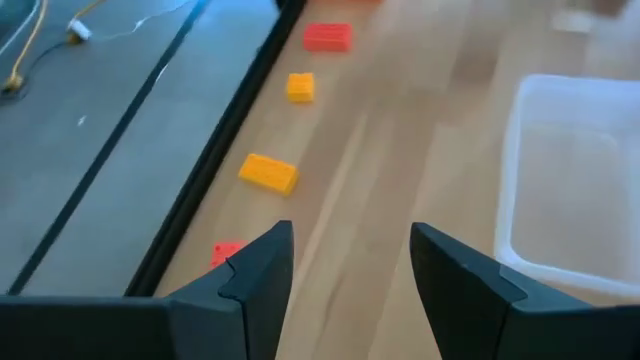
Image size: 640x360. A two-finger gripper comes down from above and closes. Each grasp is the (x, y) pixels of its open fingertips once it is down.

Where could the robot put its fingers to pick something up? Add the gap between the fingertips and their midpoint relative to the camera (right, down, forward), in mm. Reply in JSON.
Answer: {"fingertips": [[282, 93], [321, 90]], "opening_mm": 54, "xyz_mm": [-28, -124, 438]}

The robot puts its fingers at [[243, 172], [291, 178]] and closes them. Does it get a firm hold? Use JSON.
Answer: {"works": false, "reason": "finger_hits_object"}

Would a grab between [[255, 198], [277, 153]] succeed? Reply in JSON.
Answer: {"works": true}

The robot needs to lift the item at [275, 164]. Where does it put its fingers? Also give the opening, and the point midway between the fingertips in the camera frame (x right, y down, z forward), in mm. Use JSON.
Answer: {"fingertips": [[260, 196], [281, 158]], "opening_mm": 54, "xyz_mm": [-62, -8, 390]}

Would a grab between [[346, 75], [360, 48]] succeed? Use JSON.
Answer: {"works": false, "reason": "misses"}

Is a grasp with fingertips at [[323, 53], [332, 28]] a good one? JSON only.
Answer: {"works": true}

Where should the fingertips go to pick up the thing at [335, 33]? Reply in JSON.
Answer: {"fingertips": [[299, 44], [356, 39]]}

